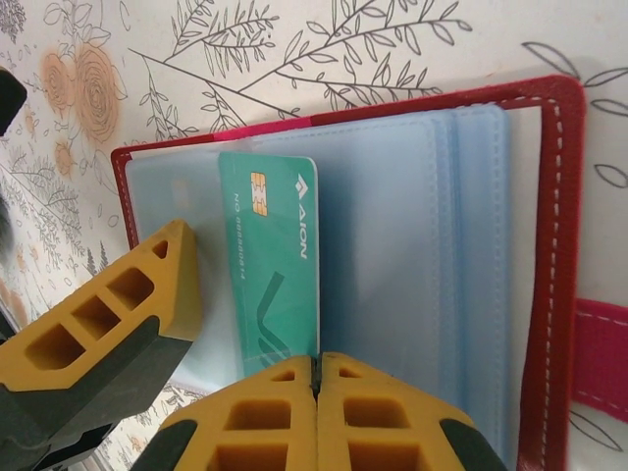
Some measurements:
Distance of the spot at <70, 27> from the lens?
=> 17.4 centimeters
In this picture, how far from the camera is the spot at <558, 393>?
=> 7.5 centimeters
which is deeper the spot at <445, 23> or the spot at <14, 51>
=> the spot at <14, 51>
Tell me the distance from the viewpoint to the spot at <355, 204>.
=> 9.2 centimeters
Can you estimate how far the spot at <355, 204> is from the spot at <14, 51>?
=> 24.1 centimeters
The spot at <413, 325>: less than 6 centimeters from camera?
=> no
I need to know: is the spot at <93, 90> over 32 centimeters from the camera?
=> no
